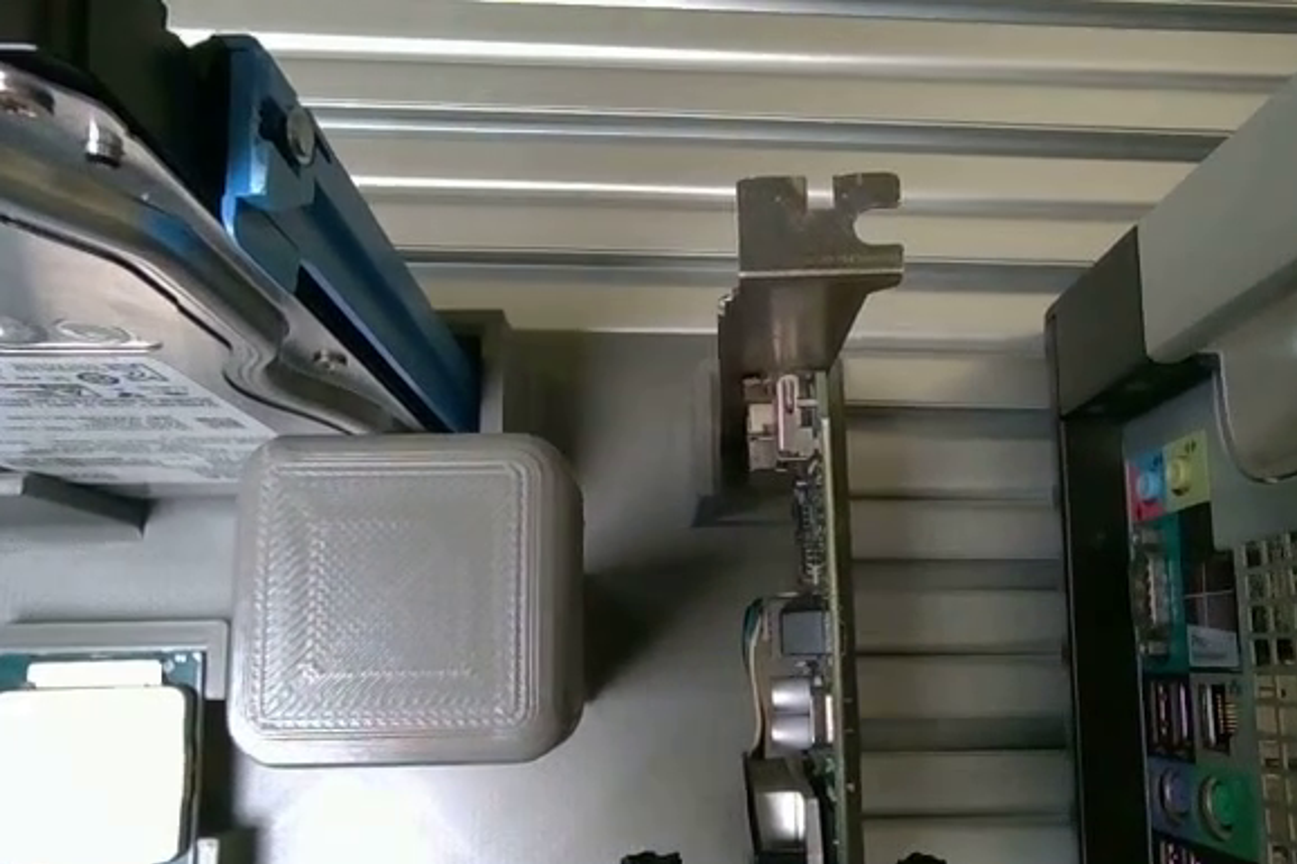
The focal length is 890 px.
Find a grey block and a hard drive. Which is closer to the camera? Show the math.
Grey block: pixel (405, 589), depth ≈ 7.3 cm
Hard drive: pixel (113, 337), depth ≈ 11.0 cm
Depths: 7.3 < 11.0
Answer: grey block
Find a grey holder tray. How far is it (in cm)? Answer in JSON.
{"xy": [629, 761], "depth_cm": 21.0}
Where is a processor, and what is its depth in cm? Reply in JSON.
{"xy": [79, 775], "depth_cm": 18.8}
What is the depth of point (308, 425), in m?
0.15
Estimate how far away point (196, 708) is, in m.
0.20
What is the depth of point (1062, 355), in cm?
21.5
